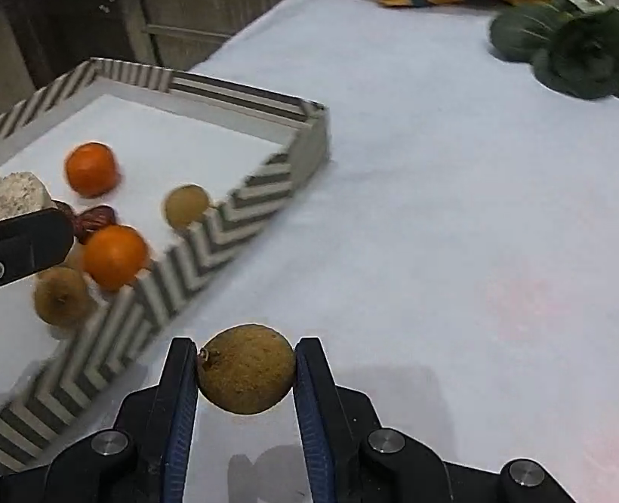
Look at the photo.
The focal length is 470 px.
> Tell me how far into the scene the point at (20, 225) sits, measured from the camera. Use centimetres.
11.8 centimetres.
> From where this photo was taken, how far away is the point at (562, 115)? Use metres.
0.302 metres.
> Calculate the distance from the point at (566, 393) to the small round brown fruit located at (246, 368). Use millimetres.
142 millimetres.
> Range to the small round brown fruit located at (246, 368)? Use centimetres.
10.9 centimetres.
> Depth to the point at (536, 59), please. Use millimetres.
348 millimetres.
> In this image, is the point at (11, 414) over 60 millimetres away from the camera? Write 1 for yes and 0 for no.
1
